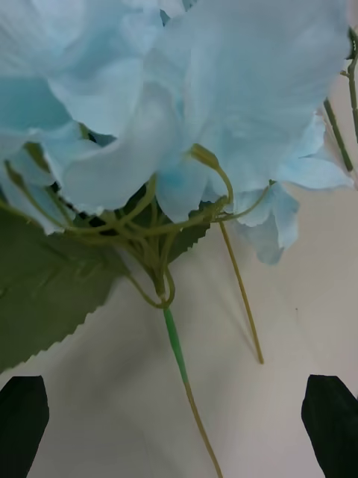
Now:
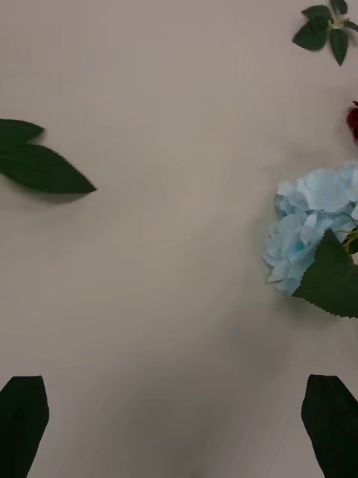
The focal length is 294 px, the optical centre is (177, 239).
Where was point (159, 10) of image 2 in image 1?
out of view
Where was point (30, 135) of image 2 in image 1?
out of view
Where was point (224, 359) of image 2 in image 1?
out of view
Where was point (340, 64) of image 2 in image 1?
out of view
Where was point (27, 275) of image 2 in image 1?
out of view
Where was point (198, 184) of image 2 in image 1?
out of view
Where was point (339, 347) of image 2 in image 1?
[193, 292]
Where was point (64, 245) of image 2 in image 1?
out of view
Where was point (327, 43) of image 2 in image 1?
out of view
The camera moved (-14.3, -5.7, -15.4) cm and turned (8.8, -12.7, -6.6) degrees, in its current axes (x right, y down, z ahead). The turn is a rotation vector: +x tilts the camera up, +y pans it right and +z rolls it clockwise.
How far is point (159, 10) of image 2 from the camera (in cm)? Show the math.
In image 1: out of view, so can't triangulate
Depth ≈ 32.2 cm
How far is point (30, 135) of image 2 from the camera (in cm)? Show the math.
In image 1: out of view, so can't triangulate
Depth ≈ 24.1 cm
